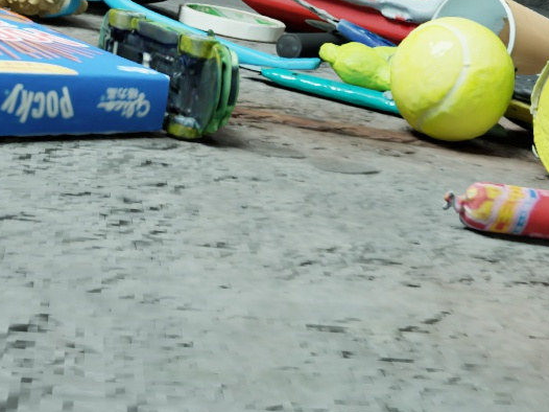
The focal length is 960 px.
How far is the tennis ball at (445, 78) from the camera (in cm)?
50.4
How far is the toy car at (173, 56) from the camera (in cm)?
41.7
